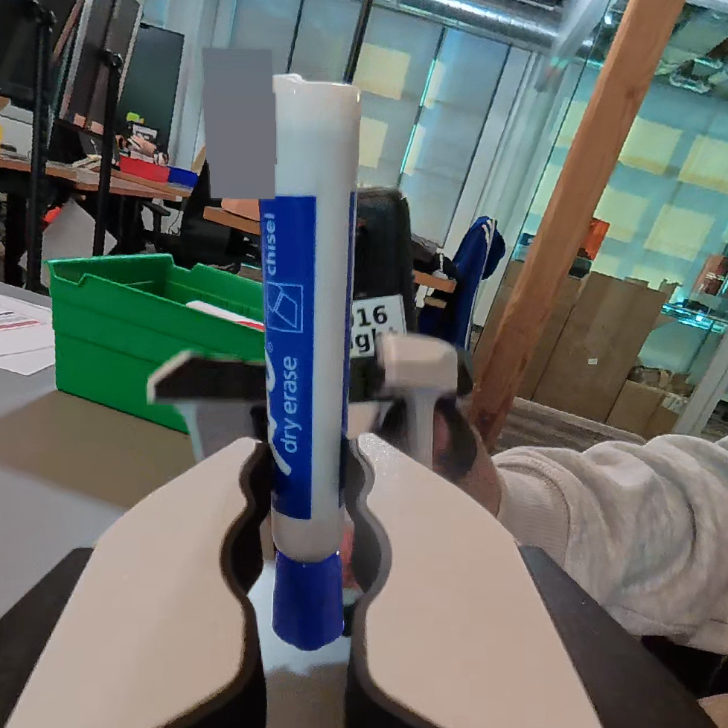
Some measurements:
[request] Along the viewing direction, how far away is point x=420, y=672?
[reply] Roughly 2.7in.
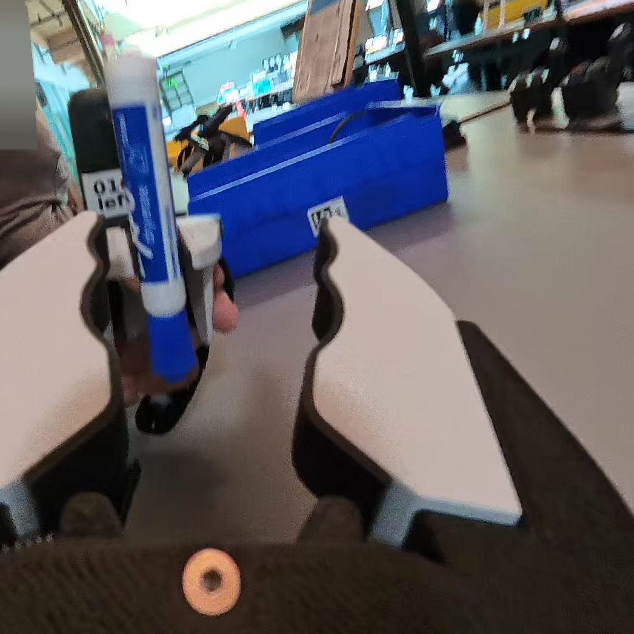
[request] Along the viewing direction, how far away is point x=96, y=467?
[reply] Roughly 2.8in.
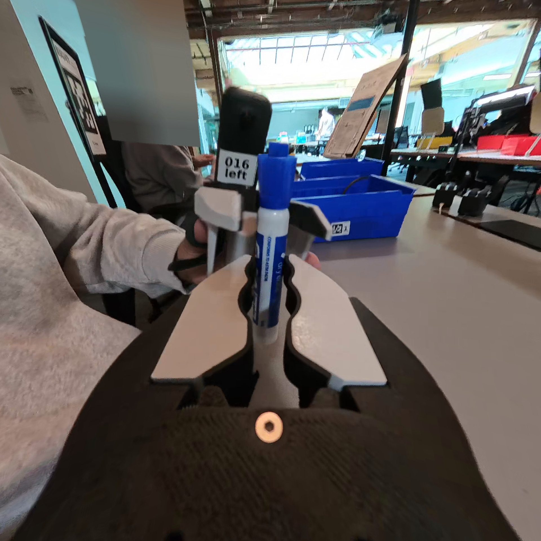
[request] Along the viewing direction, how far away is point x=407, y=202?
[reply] Roughly 17.7in.
